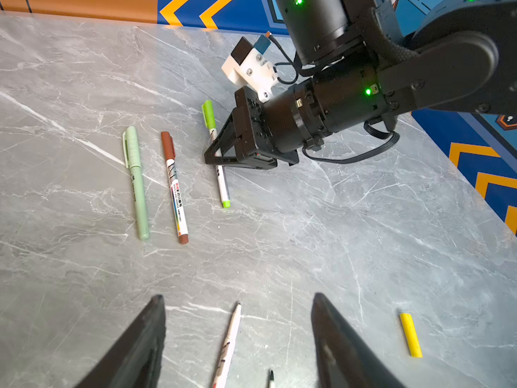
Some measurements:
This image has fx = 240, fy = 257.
Query: Find the left/right offset of the lime-capped pen at (223, 184) relative to the tips of the gripper. (Unit: mm) No need to be exact. Reply in plain English.
Result: Just about 23 mm to the left.
Query: Is the lime-capped pen at (223, 184) still farther away than 300 mm along the line the tool tip is pointing? Write 1 for yes and 0 for no.
Result: 0
Query: From the tips of the fingers, how far is it to the capped sage-green pen at (137, 184) in mm? No need to be exact. Reply in plain English.
Result: 210 mm from the fingertips.
